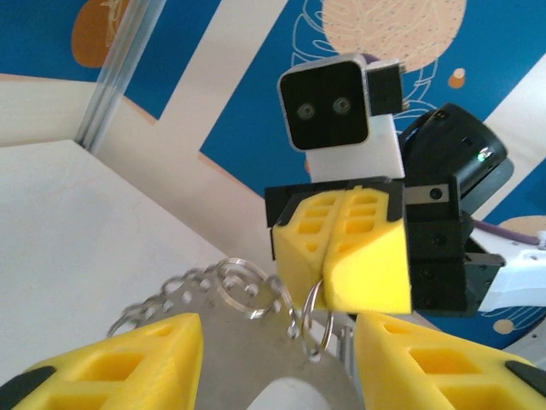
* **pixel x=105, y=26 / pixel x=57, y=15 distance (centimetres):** 10.7
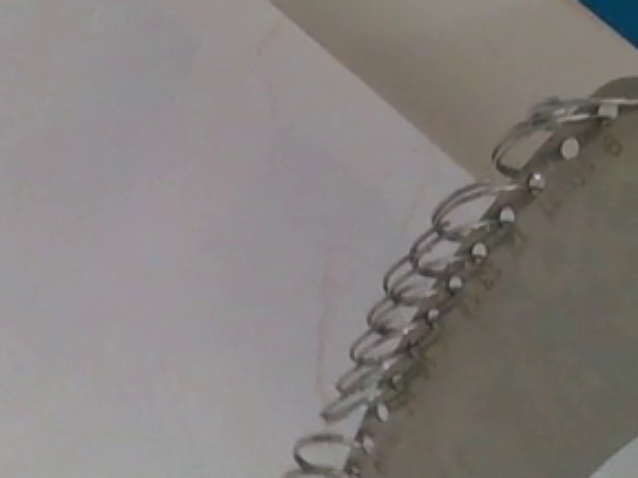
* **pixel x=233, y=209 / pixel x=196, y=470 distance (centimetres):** 18.3
